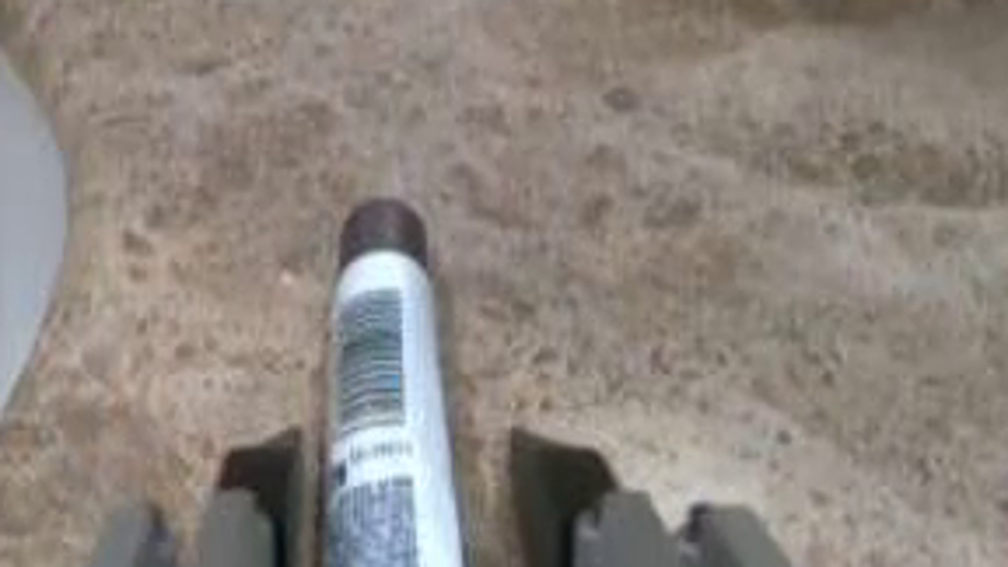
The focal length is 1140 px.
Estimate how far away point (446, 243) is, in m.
0.279
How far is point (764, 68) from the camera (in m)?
0.317
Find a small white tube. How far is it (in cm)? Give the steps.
Location: (379, 344)
Opposite edges: (327, 407), (446, 407)
Size in pixels = 446 - 327 = 119 px
True size ~ 2.3 cm
Distance from the camera = focal length * true size / size in pixels = 1140 * 2.3 / 119 = 22.0 cm
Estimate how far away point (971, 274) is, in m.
0.259
